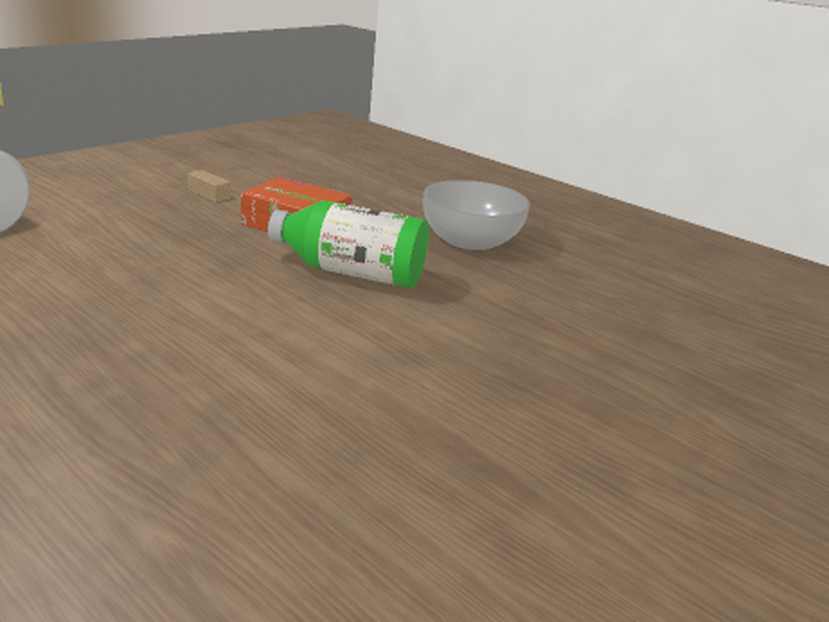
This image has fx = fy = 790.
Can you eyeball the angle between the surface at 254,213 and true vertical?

approx. 0 deg

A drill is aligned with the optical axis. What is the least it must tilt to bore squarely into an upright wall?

approx. 27 deg

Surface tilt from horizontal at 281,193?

approx. 1 deg

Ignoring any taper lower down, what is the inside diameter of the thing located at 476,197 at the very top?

approx. 10.2 centimeters

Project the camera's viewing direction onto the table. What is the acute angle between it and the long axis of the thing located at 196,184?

approx. 53 deg

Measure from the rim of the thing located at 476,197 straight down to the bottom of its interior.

approx. 4.5 centimeters

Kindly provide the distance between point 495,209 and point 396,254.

approx. 21.7 centimeters

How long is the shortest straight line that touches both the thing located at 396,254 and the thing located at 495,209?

approx. 5.4 centimeters

